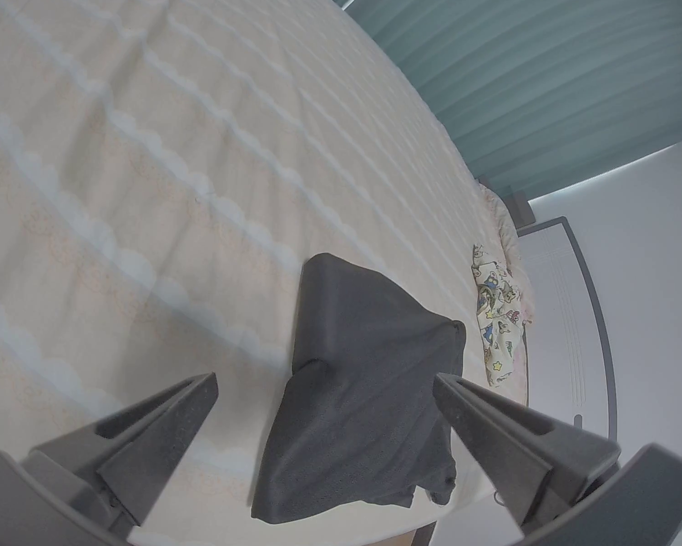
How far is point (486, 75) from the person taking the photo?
0.978m

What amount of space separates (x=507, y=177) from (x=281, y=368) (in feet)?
6.660

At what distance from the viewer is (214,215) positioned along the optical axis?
0.152 m

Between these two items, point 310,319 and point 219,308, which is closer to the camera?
point 219,308

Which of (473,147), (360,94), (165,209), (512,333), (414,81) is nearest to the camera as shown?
(165,209)

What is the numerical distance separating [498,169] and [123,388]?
205.0 cm

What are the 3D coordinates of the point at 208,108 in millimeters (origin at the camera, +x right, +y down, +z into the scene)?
(-117, -147, 163)

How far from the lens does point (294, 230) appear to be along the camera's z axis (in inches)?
7.92

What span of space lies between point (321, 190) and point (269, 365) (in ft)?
0.586

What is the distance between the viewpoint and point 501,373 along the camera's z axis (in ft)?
1.593

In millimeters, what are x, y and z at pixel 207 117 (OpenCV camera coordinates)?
(-114, -135, 162)

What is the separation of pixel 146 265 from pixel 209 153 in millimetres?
102

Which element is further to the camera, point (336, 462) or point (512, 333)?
point (512, 333)

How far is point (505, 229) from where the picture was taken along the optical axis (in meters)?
1.090

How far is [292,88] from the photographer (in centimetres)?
25.7

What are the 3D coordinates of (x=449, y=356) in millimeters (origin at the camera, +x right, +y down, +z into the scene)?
(153, 117, 307)

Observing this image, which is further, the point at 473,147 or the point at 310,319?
the point at 473,147

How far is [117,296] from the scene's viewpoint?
9.7 centimetres

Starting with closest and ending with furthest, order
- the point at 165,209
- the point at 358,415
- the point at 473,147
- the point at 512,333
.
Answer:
1. the point at 165,209
2. the point at 358,415
3. the point at 512,333
4. the point at 473,147

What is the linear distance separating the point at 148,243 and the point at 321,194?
17.0cm

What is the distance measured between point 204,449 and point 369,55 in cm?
97.6

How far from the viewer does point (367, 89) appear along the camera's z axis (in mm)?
453

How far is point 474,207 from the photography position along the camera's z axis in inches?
34.40
